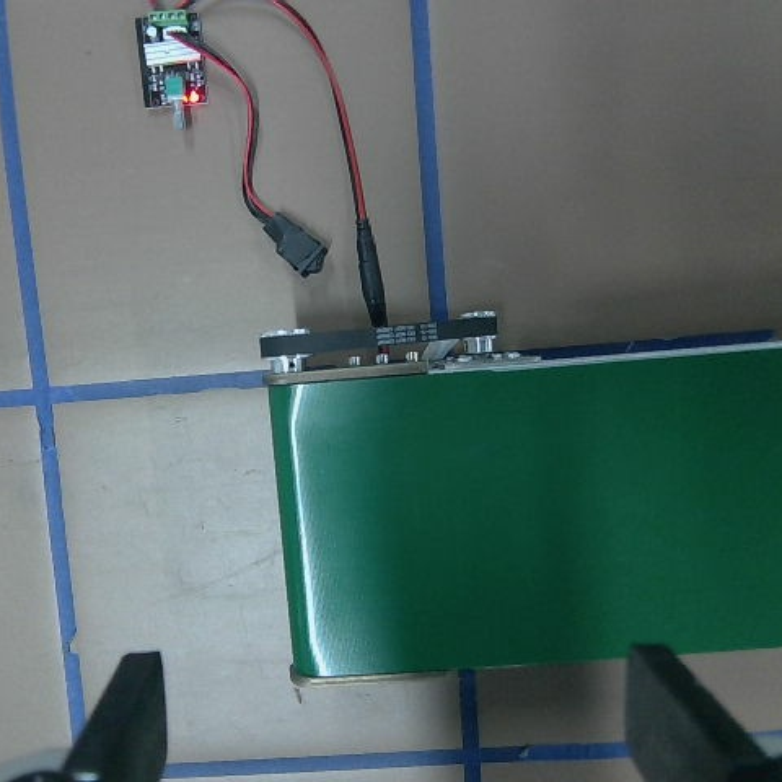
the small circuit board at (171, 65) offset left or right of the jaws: 10.3 cm to the left
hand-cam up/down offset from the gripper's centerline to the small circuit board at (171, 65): 21.0 cm up
